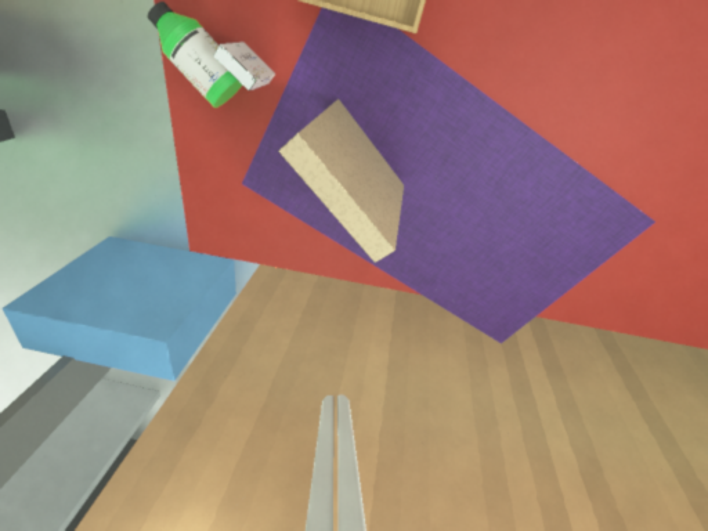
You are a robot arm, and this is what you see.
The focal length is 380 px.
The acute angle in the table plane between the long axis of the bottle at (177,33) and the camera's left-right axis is 49 deg.
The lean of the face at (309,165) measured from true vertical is 90 deg.
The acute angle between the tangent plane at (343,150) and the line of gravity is 0 deg.
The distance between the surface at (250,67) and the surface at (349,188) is 22.6 cm.
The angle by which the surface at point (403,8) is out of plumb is 90 deg.
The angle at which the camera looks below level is 56 deg.
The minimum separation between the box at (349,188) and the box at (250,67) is 8.2 cm.
